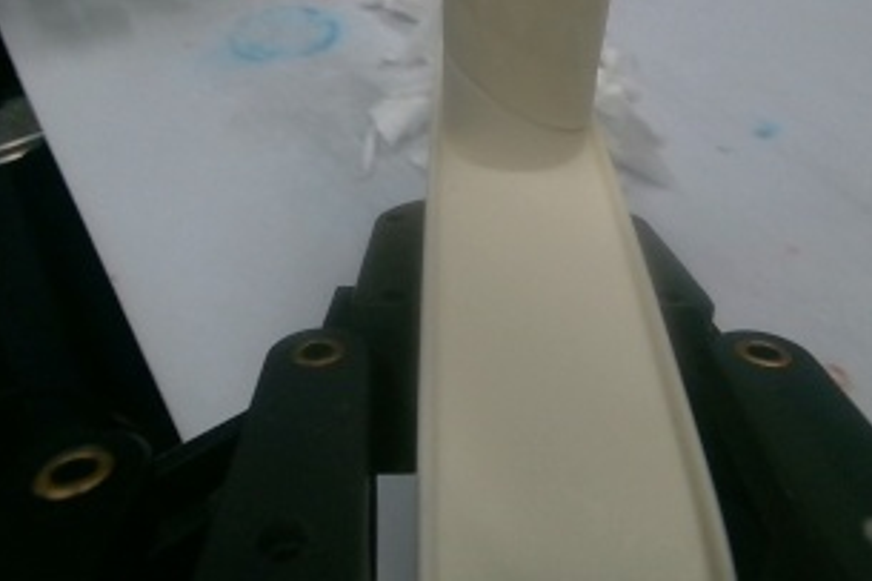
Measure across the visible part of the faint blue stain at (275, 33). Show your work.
Actual span ≈ 5.0 cm
Edge pixels: (229, 40), (339, 25)
Span in the image = √((339 − 229)² + (40 − 25)²) = 111 px
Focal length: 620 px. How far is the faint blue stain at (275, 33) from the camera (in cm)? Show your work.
Distance from the camera = focal length × actual span / span in the image = 620 × 5.0 / 111 = 27.9 cm
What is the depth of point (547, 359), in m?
0.076
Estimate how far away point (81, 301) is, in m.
0.247
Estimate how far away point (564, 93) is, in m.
0.109
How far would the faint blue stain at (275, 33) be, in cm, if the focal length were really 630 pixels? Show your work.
Distance from the camera = focal length × actual span / span in the image = 630 × 5.0 / 111 = 28.4 cm
